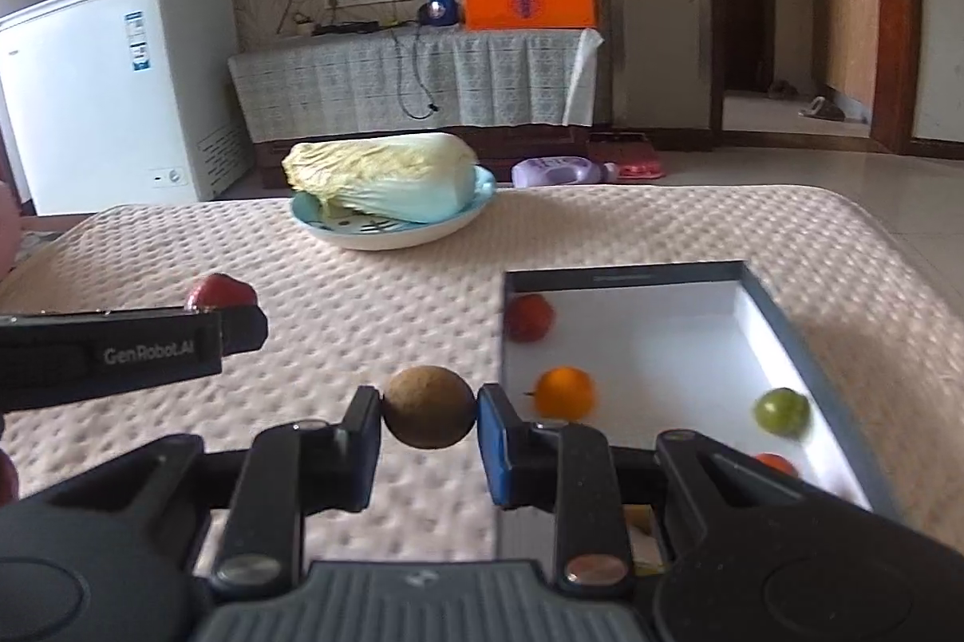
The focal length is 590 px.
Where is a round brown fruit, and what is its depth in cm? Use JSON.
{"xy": [430, 407], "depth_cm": 13.6}
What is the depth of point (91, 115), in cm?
181.5
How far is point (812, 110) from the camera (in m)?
2.54
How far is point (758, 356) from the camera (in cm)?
33.4
